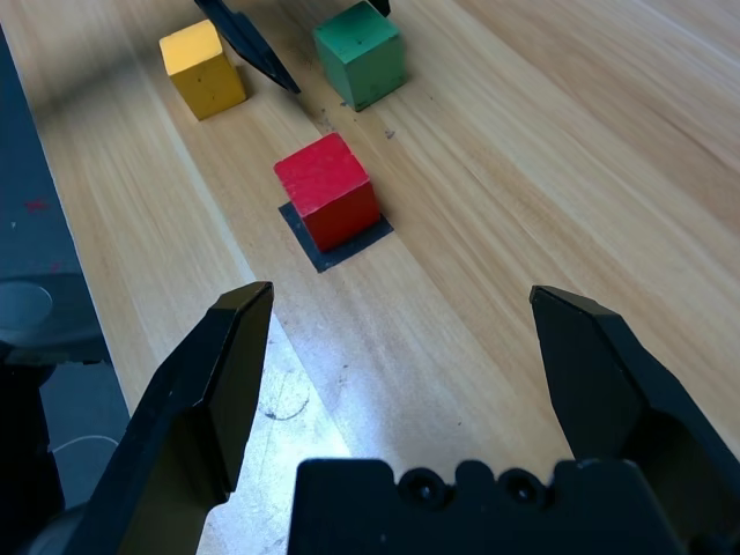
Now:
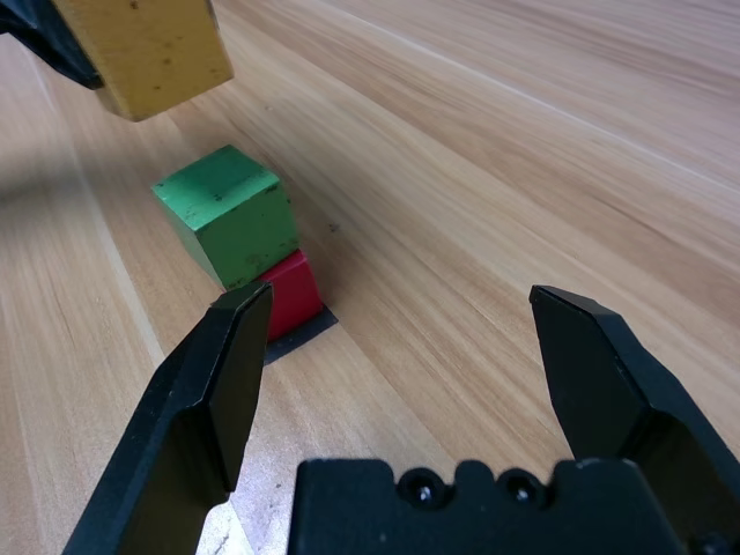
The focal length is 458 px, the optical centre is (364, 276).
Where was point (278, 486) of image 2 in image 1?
[345, 366]
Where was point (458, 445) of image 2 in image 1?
[492, 343]
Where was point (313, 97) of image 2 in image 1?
out of view
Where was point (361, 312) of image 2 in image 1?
[414, 222]
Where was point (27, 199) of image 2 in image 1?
[94, 94]
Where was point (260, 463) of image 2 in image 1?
[330, 347]
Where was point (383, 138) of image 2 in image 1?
[440, 31]
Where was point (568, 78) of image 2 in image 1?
out of view
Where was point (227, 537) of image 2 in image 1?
[307, 401]
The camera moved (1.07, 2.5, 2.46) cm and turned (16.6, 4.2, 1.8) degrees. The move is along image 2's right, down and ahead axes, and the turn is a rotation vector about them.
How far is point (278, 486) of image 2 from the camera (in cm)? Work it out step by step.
Match in image 1: (345, 366)
Lens distortion: small
Corrected for the turn = (345, 366) rotated by (-16.6, -4.2, -1.8) degrees = (312, 519)
Shift in x = 312 - 278 = 34 px
Pixels from centre = 312 - 364 = -52 px
Depth = (focal length * move right - pixels from centre * move ahead) / shift = (458 * 1.07 - (-52) * 2.46) / 34 = (490.06 - (-127.92)) / 34 = 617.98 / 34 = 18.2 cm
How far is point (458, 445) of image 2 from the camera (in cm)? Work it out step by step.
Match in image 1: (492, 343)
Lens distortion: small
Corrected for the turn = (492, 343) rotated by (-16.6, -4.2, -1.8) degrees = (470, 482)
Shift in y = 482 - 445 = 37 px
Pixels from centre = 482 - 276 = 206 px
Depth = (focal length * move down - pixels from centre * move ahead) / shift = (458 * 2.5 - 206 * 2.46) / 37 = (1145 - 506.76) / 37 = 638.24 / 37 = 17.2 cm
